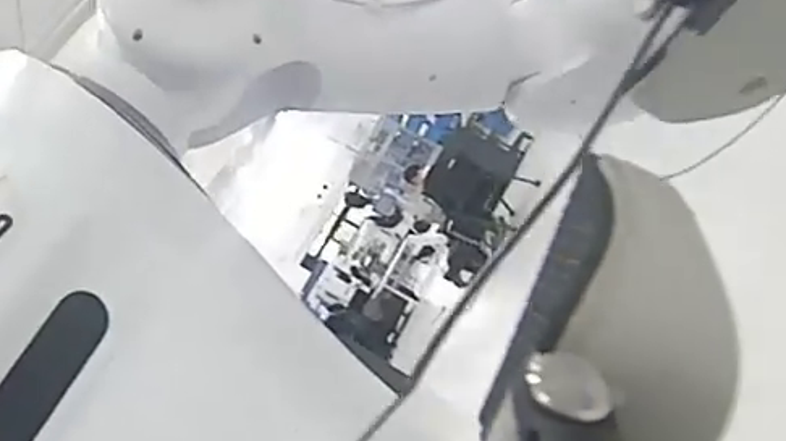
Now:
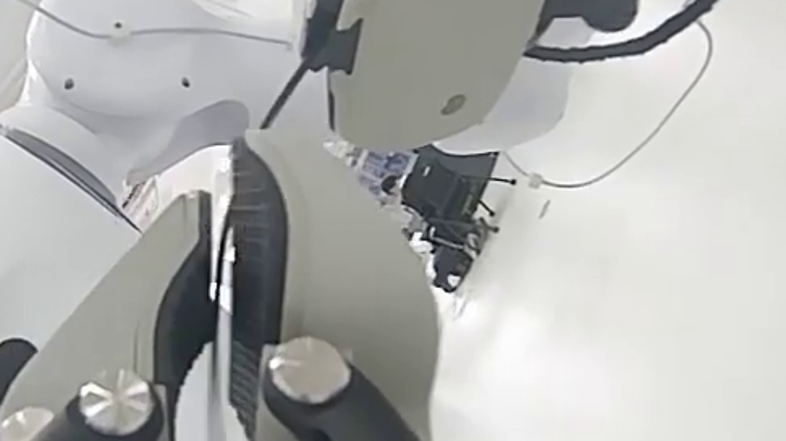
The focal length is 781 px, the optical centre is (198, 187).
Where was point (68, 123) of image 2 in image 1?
[136, 75]
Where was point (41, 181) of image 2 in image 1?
[113, 132]
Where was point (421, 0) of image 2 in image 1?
moved
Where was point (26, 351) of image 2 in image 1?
[96, 306]
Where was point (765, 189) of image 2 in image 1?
out of view
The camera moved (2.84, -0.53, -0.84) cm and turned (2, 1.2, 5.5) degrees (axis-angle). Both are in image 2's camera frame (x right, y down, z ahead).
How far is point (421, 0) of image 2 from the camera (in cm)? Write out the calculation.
Same point in image 1: it moved, so can't triangulate
Estimated depth ≈ 13.8 cm
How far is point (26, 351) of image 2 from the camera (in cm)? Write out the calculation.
Same point in image 1: (96, 306)
Lens distortion: small
With the camera's turn undone = (96, 306) rotated by (-2, -1.2, -5.5) degrees = (92, 345)
Parallax in x = 92 − 26 = 66 px
Pixels from centre = 92 − 198 = -106 px
Depth = (focal length × move right − pixels from centre × move ahead) ÷ parallax = (781 × 2.84 − (-106) × (-0.84)) ÷ 66 = (2218.04 − 89.04) ÷ 66 = 2129 ÷ 66 = 32.3 cm
